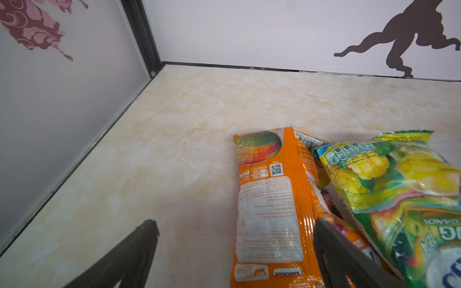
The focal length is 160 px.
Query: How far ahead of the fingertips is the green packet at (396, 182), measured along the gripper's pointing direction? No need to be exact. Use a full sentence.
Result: The forward distance from the fingertips along the gripper's pointing direction to the green packet at (396, 182) is 0.03m.
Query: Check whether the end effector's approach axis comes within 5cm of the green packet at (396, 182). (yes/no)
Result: no
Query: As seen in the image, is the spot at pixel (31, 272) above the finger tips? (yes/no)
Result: No.
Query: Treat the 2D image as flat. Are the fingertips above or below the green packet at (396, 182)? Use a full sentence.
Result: In the 2D image, the fingertips are below the green packet at (396, 182).
